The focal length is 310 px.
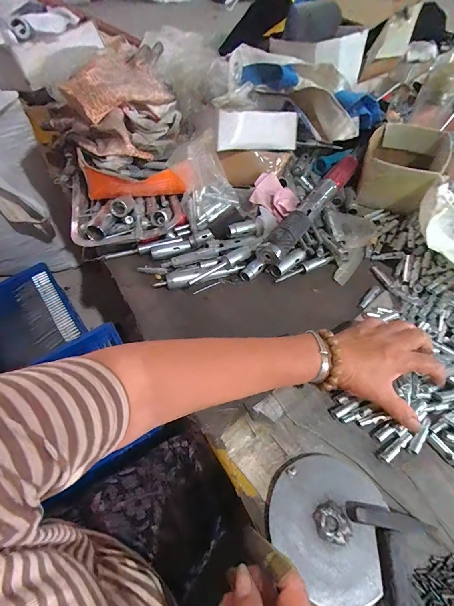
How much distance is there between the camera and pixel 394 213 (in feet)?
2.027

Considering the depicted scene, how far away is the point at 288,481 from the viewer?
1.126 feet

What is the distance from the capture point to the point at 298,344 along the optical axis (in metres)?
0.348

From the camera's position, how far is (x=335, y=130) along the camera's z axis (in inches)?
22.71

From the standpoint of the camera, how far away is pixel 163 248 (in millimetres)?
547

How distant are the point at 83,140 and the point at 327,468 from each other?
60.1 cm

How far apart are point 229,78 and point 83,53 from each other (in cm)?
24.5

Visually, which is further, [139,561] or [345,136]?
[345,136]

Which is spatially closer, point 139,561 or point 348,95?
point 139,561

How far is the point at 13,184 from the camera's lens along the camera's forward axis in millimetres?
986

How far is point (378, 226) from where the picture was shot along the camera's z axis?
22.96 inches

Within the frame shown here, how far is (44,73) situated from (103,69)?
0.378 feet

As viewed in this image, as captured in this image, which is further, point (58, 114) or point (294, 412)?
point (58, 114)

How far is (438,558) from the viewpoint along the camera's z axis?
313 millimetres

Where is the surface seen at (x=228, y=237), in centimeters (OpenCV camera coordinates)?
(0.3, -11.4, 54.3)

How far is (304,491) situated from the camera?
33.8 cm

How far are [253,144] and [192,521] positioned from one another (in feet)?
2.092

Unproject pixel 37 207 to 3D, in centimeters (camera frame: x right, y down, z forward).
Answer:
(-63.3, -31.8, 104.1)

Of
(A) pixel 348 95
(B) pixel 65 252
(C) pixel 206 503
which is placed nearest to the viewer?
(C) pixel 206 503

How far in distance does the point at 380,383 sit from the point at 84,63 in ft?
2.139

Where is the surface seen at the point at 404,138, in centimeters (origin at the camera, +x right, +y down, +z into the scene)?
(36.8, -34.1, 64.8)

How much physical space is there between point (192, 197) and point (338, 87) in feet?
1.046

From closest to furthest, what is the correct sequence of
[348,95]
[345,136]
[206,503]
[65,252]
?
[206,503] → [348,95] → [345,136] → [65,252]
